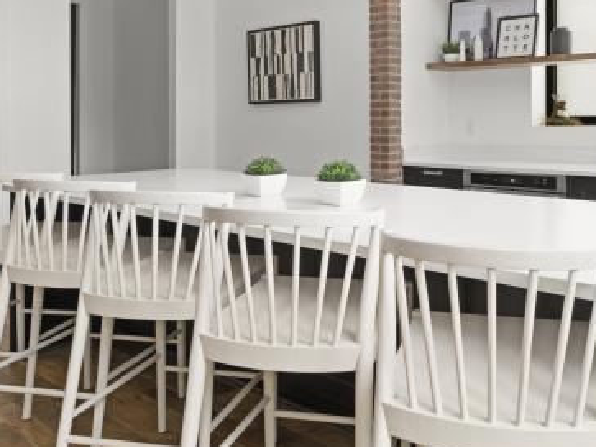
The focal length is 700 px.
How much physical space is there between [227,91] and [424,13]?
1.89m

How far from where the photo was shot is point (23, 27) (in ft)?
17.0

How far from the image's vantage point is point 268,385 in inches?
83.9

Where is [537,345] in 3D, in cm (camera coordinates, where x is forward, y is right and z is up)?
(150, 53, -27)

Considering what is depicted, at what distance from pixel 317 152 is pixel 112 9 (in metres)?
3.48

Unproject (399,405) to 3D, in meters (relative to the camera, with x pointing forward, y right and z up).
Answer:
(1.31, 0.19, -0.33)

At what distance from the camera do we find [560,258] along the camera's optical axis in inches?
42.0

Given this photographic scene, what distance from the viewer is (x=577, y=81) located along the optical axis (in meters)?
4.67

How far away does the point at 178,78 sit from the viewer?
591 centimetres

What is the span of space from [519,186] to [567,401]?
9.83 feet

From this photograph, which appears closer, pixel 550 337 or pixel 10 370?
pixel 550 337

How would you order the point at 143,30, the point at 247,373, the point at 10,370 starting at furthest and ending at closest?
the point at 143,30
the point at 10,370
the point at 247,373

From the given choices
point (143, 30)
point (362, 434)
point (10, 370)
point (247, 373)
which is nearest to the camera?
point (362, 434)

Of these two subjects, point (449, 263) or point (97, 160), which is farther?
point (97, 160)

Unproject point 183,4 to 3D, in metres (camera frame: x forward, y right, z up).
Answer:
(5.88, -0.93, 1.81)

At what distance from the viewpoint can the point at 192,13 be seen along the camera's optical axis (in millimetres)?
5937

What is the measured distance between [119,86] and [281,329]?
20.7 ft

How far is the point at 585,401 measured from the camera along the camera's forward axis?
45.7 inches

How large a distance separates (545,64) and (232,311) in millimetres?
3695

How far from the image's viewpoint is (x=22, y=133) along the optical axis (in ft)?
17.2

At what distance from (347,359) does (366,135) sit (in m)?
3.46

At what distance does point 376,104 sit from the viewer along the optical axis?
4.74 metres

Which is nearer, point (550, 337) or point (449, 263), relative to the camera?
point (449, 263)
